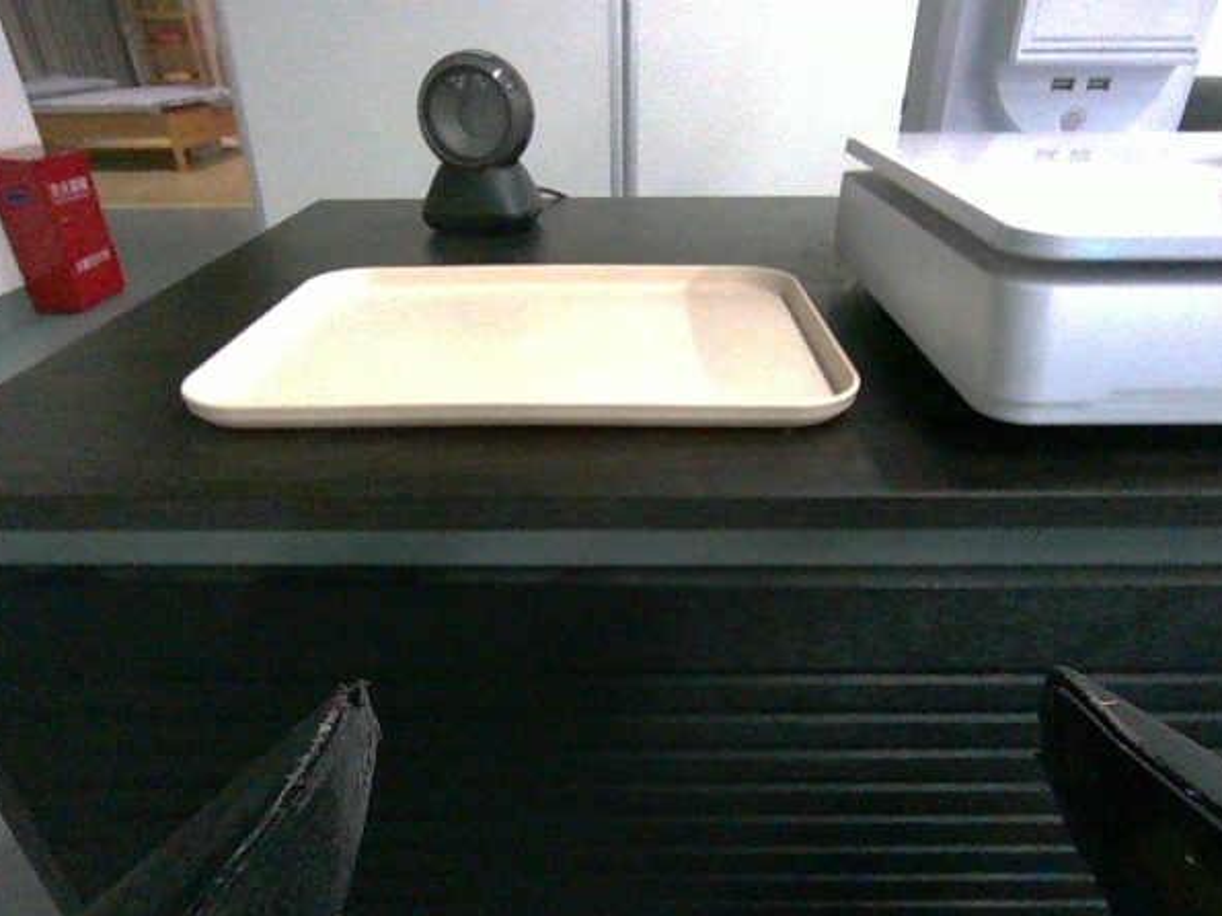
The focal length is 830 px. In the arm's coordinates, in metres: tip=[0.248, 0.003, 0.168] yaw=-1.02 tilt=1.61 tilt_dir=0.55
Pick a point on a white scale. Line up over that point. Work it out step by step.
White scale: at (1062, 288)
Spot straight below the gripper: below the image
Gap right in the image ~ 0.149 m
Gap up in the image ~ 0.221 m
Image right, in the arm's axes = (cos(yaw), sin(yaw)) = (cos(-1.02), sin(-1.02)) = (0.523, -0.852)
Image up, in the arm's axes = (-sin(yaw), cos(yaw)) = (0.852, 0.523)
Move = gap right * image right + gap up * image up = 0.149 * (0.523, -0.852) + 0.221 * (0.852, 0.523) = (0.266, -0.011) m
Target = tip + move = (0.248, 0.003) + (0.266, -0.011) = (0.514, -0.008) m
Distance to move = sqrt(0.266**2 + (-0.011)**2) = 0.266 m
Lined up before moving (within 0.02 m)? 0.266 >= 0.02, so no
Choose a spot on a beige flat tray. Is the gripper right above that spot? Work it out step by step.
Beige flat tray: at (530, 346)
Spot straight below the gripper: below the image
Gap right in the image ~ -0.059 m
Gap up in the image ~ 0.364 m
Image right, in the arm's axes = (cos(yaw), sin(yaw)) = (cos(-1.02), sin(-1.02)) = (0.523, -0.852)
Image up, in the arm's axes = (-sin(yaw), cos(yaw)) = (0.852, 0.523)
Move = gap right * image right + gap up * image up = -0.059 * (0.523, -0.852) + 0.364 * (0.852, 0.523) = (0.279, 0.241) m
Target = tip + move = (0.248, 0.003) + (0.279, 0.241) = (0.527, 0.244) m
Distance to move = sqrt(0.279**2 + 0.241**2) = 0.369 m
Lined up (within 0.02 m)? 0.369 >= 0.02, so no
